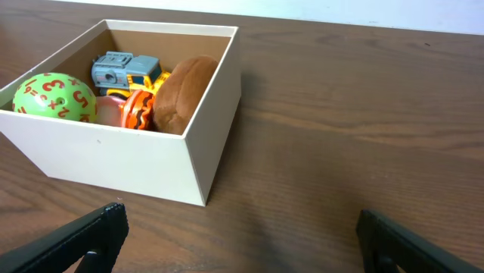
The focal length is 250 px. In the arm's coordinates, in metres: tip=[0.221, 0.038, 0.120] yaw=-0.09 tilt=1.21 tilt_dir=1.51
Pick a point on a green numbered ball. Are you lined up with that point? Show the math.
Green numbered ball: at (53, 95)
Spot straight below the gripper: below the picture
Gap right in the picture ≈ -0.168 m
Gap up in the picture ≈ 0.134 m
Picture right, in the arm's axes = (cos(yaw), sin(yaw)) = (cos(-0.09), sin(-0.09)) = (0.996, -0.090)
Picture up, in the arm's axes = (-sin(yaw), cos(yaw)) = (0.090, 0.996)
Move = gap right × picture right + gap up × picture up = -0.168 × (0.996, -0.090) + 0.134 × (0.090, 0.996) = (-0.155, 0.149) m
New position = tip + move = (0.221, 0.038) + (-0.155, 0.149) = (0.066, 0.187) m
Length of the move = √((-0.155)² + 0.149²) = 0.215 m
Lined up (within 0.02 m)? 0.215 ≥ 0.02, so no
